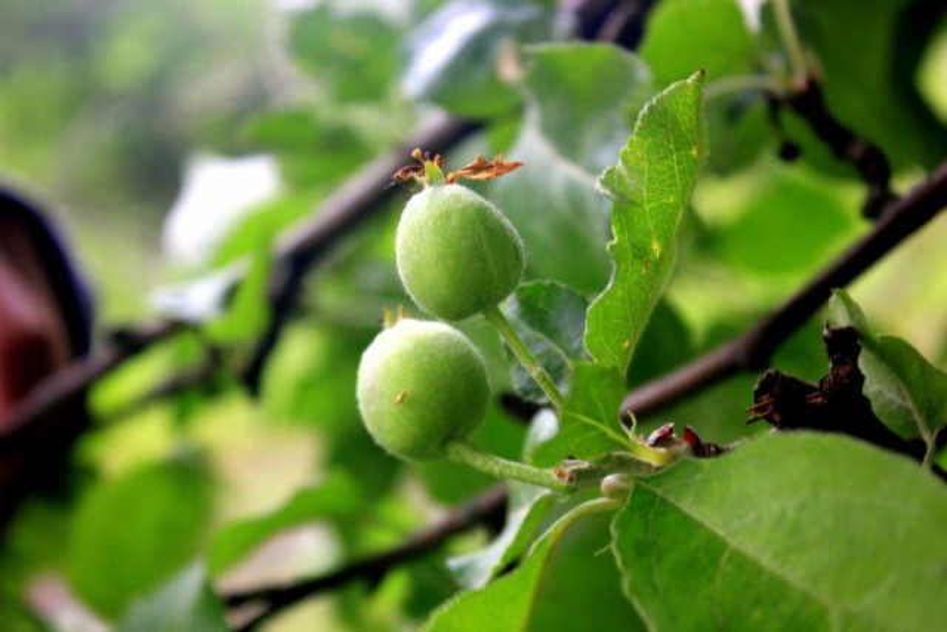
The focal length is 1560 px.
Input: Please give distance of the green leaf at column 647, row 218 from the dried brown sepal at column 463, row 172.
Output: approx 3.5 cm
Input: From the camera's viewpoint, is point column 892, row 222 closer in than the dried brown sepal at column 463, row 172? Reply YES or NO.
Output: NO
Input: Camera-to-point column 626, row 267 range?
Output: Approximately 25.5 cm.
Input: What's the range from the camera to the green leaf at column 647, row 218?
Output: 25.3 cm or so.
Input: What distance is the unripe green fruit at column 456, row 252 from the camera at?
Output: About 25.0 cm from the camera.
